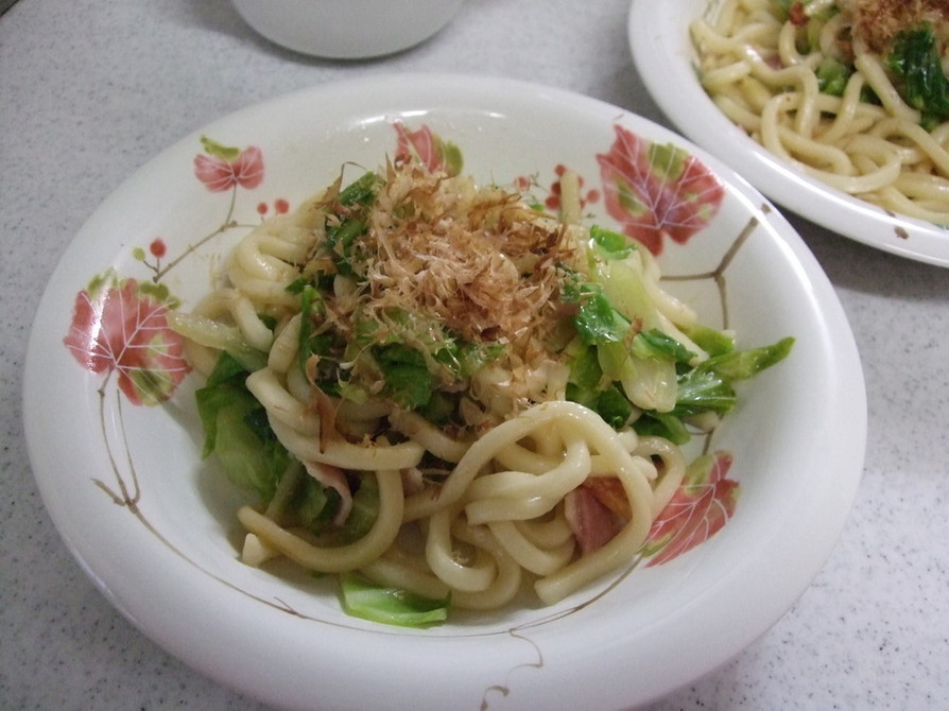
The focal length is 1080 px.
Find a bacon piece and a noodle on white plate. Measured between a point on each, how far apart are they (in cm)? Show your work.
Bacon piece: at (590, 519), depth ≈ 29.4 cm
Noodle on white plate: at (494, 400), depth ≈ 29.2 cm
Gap across the image ≈ 4.2 cm
Depth gap = 29.4 − 29.2 = 0.2 cm
Total distance = √(gap across the image² + depth gap²) = √(4.2² + 0.2²) = 4.2 cm
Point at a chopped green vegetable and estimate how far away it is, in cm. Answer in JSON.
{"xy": [240, 431], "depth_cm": 30.3}
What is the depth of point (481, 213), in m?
0.311
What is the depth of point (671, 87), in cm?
40.6
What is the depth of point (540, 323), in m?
0.297
